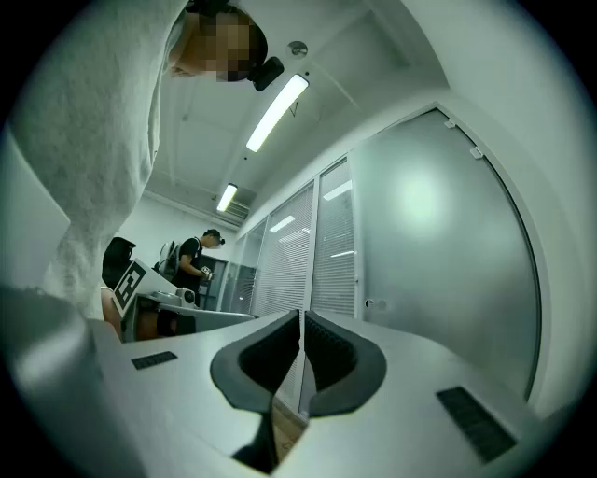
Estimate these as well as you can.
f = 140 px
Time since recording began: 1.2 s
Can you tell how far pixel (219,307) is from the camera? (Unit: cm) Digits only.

360

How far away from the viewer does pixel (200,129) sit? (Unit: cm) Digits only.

203

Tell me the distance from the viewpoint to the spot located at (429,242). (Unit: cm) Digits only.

52

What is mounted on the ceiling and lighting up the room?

Long, bright light fixtures

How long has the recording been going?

The recording has been going for 1.2 s.

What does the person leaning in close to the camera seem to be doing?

They seem to be handling or operating the gripper device while looking down toward it.

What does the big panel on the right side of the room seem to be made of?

It looks like frosted glass.

